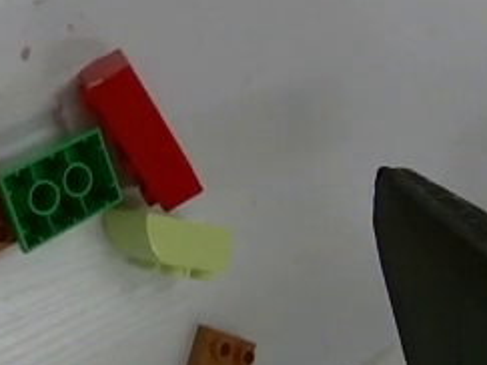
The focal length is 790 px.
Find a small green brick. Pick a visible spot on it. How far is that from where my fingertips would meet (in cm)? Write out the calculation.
Where the fingertips would meet: at (135, 185), depth ≈ 14.9 cm
Small green brick: at (61, 187), depth ≈ 30.4 cm
Forward = object depth - fingertip depth = 30.4 - 14.9 = 15.5 cm
Right of the fingertips ≈ -3.5 cm
Down from the fingertips ≈ 1.8 cm
Straight-line distance = √(forward² + right² + down²) = √(15.5² + (-3.5)² + 1.8²) = 16.0 cm
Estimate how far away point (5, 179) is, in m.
0.297
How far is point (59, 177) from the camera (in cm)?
30.4
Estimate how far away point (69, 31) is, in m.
0.332
